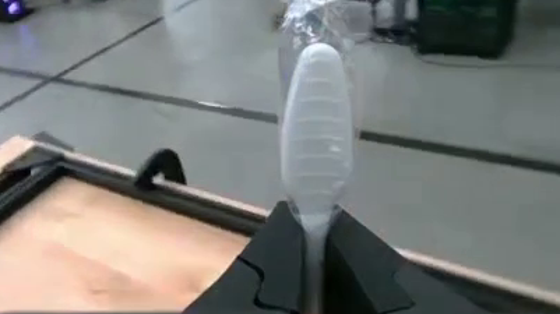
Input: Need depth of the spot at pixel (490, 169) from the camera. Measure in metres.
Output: 1.897 m
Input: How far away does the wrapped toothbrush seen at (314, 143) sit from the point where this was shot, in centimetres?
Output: 9.4 cm
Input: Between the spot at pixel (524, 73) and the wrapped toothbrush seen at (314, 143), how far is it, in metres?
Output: 2.784 m
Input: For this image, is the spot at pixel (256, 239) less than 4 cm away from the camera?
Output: No
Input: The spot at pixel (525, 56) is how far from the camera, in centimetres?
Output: 265.8 cm
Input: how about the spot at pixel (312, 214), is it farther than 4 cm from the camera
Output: Yes
